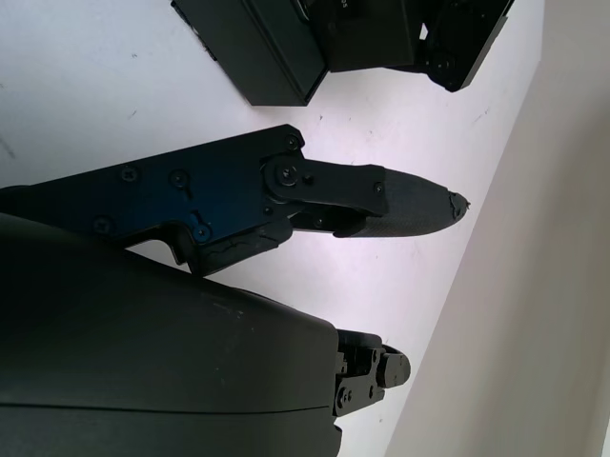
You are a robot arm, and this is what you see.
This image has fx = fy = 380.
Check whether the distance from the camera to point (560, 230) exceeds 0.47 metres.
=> yes
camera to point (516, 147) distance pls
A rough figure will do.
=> 0.73 metres
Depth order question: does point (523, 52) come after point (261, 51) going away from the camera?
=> yes
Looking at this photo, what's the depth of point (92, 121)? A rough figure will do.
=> 0.14 metres
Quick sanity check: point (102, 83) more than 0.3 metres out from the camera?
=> no
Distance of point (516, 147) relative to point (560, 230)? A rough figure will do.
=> 0.18 metres
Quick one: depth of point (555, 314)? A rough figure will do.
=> 0.63 metres
